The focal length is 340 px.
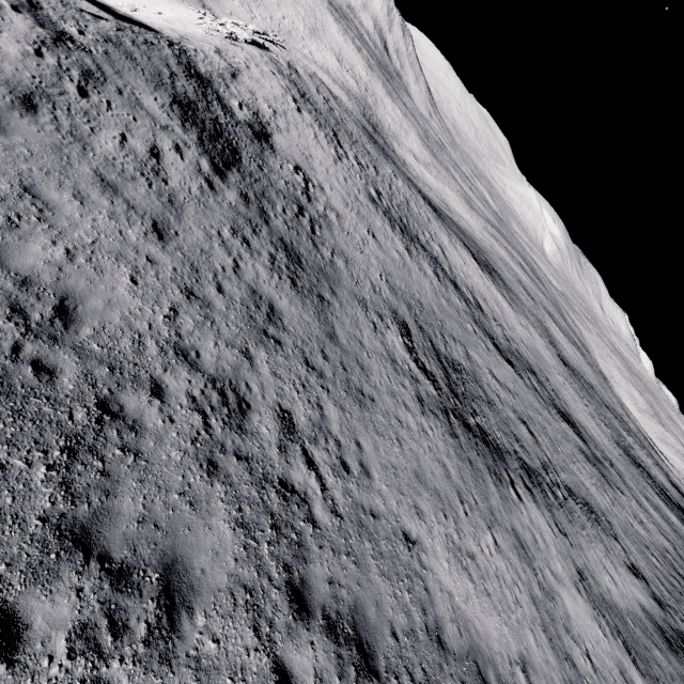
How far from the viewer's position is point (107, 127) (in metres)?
11.1

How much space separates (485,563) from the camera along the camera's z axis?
36.5ft

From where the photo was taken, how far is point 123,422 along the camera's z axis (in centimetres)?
657

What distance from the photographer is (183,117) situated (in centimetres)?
1455

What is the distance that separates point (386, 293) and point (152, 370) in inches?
541

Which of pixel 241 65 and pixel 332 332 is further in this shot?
pixel 241 65

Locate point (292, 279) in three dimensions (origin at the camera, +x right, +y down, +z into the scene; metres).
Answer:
(-1.98, -2.49, 13.63)

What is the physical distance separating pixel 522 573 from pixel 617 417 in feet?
189

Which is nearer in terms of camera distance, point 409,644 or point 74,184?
point 409,644

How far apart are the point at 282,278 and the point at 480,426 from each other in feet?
39.3

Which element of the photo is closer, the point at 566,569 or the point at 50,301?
the point at 50,301

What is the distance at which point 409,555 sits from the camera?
30.6ft

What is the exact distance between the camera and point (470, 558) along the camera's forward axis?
35.5ft

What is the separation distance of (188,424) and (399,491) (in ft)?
21.5

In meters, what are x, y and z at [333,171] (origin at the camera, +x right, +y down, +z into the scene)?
(-0.57, -12.15, 24.38)

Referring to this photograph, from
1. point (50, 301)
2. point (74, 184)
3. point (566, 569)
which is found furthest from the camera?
point (566, 569)

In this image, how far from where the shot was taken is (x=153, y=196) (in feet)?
35.5

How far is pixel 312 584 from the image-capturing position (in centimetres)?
711

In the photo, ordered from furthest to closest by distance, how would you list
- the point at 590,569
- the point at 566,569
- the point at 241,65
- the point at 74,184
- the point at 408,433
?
the point at 241,65
the point at 590,569
the point at 566,569
the point at 408,433
the point at 74,184

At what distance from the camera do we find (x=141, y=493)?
6.06 m

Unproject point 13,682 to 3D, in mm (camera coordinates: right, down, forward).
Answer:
(-3904, 4043, 4062)

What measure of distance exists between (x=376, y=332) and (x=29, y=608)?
522 inches

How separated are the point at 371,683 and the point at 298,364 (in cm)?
756
